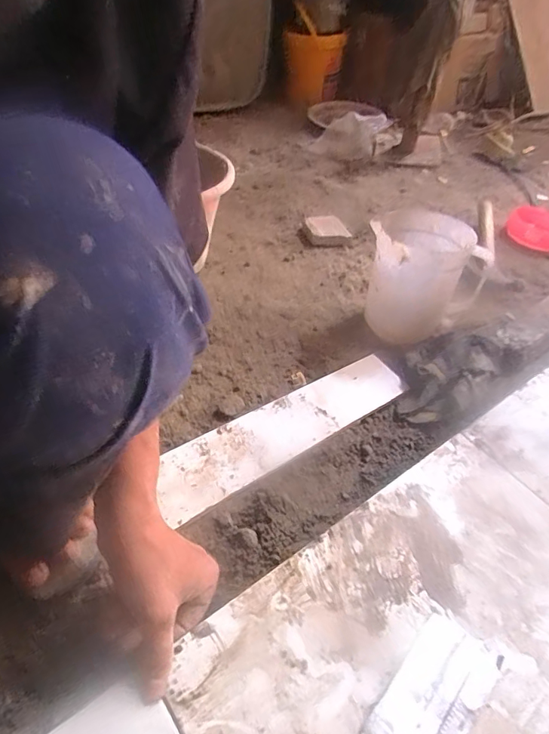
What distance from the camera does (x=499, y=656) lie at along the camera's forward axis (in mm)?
360

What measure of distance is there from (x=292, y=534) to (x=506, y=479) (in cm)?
24.5

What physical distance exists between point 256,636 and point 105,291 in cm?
31.9

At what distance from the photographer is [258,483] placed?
49.3cm

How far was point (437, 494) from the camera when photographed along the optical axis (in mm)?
471

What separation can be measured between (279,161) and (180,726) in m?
1.157

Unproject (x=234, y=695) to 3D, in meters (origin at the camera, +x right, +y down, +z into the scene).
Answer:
(-0.030, 0.242, 0.328)

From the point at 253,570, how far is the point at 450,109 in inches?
62.17

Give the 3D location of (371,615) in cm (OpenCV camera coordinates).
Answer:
(8.2, 21.1, 38.1)

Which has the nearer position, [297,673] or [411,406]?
[297,673]

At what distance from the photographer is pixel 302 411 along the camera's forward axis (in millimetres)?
565

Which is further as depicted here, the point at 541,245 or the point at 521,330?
the point at 541,245

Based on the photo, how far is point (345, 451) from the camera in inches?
21.23

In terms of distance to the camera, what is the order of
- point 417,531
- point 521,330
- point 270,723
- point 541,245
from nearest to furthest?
point 270,723
point 417,531
point 521,330
point 541,245

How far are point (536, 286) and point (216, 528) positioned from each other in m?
0.785

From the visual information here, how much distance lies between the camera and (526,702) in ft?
1.128

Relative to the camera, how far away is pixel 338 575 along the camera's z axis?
0.400m

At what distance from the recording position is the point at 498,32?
4.876ft

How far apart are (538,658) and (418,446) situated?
23.1 cm

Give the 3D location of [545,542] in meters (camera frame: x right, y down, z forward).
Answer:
(0.268, 0.174, 0.450)

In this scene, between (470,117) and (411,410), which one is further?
(470,117)

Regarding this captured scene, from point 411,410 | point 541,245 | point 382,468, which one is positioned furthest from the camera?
point 541,245

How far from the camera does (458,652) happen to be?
363 mm
